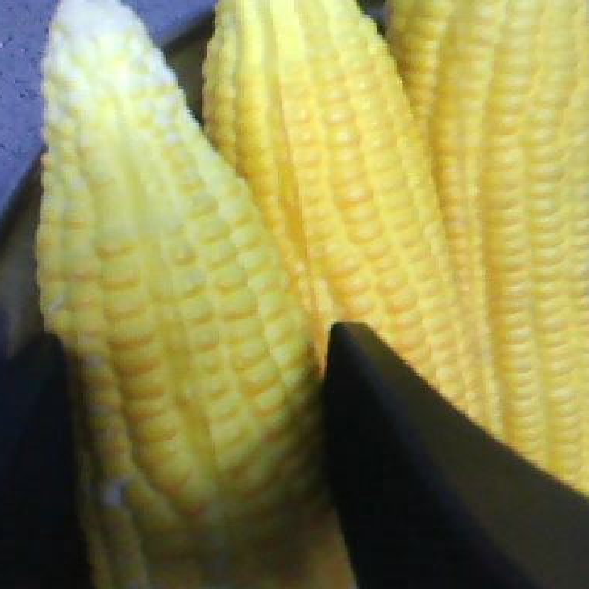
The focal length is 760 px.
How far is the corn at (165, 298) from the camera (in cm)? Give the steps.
True span ≈ 3.5 cm
Edges: (46, 321), (286, 276)
Span in pixels = √((286 - 46)² + (321 - 276)²) = 244 px
Depth = focal length · true span / span in pixels = 760 · 3.5 / 244 = 10.9 cm
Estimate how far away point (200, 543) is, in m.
0.103
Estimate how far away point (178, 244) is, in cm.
10.1
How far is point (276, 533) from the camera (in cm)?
10.7
